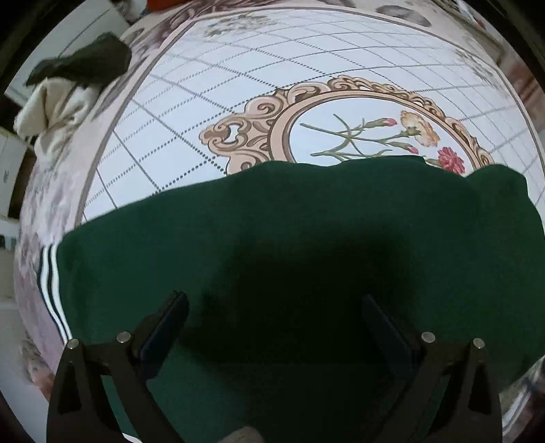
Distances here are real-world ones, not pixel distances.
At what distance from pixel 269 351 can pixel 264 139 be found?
7.09 inches

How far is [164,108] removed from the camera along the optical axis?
236 mm

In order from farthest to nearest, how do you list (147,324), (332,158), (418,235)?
1. (332,158)
2. (418,235)
3. (147,324)

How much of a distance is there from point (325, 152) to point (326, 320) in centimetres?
14.4

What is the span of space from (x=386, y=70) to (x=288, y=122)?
0.179 m

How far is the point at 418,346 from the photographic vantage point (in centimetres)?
5.6

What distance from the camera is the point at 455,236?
11.2 centimetres

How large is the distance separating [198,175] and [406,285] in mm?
201

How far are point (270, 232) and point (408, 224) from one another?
0.094 meters

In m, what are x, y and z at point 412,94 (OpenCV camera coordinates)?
(0.178, -0.166, 0.190)

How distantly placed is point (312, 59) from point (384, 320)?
0.301 m

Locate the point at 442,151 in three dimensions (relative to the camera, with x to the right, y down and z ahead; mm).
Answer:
(189, -80, 169)

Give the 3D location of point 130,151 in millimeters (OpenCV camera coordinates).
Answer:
(-191, -96, 227)

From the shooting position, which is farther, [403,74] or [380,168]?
[403,74]

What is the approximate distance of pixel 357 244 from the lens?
0.403ft

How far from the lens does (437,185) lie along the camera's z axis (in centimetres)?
12.6

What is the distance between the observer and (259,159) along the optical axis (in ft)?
0.633

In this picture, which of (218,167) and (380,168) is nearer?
(380,168)

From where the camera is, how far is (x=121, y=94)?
281 millimetres

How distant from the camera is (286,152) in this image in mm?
191

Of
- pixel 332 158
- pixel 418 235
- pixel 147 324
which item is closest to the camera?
pixel 147 324

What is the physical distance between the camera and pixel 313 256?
0.408 ft

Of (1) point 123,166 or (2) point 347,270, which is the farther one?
(1) point 123,166
